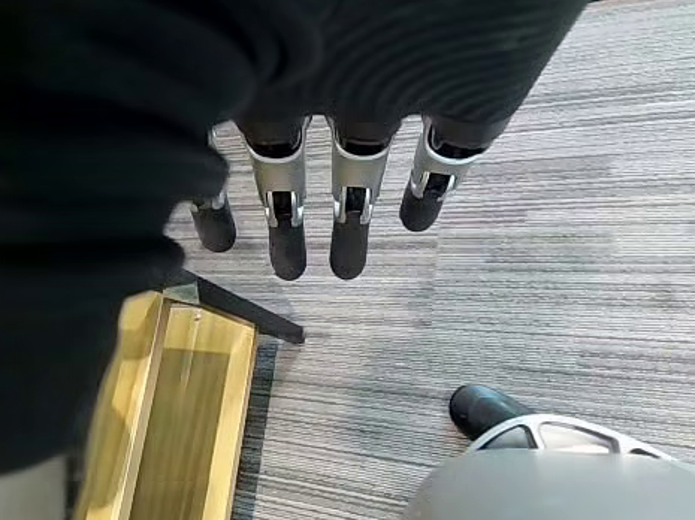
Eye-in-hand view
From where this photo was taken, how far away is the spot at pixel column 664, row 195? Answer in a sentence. From the viewpoint of this photo, the spot at pixel column 664, row 195 is 0.541 m away.
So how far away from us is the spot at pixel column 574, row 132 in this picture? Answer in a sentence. The camera sees the spot at pixel column 574, row 132 at a depth of 0.596 m.
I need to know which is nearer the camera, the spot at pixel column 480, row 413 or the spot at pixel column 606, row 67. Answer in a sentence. In the comparison between the spot at pixel column 480, row 413 and the spot at pixel column 606, row 67, the closer to the camera is the spot at pixel column 480, row 413.
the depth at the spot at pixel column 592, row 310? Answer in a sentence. The spot at pixel column 592, row 310 has a depth from the camera of 0.528 m.
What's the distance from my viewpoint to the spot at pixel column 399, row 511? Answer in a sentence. The estimated depth of the spot at pixel column 399, row 511 from the camera is 0.531 m.
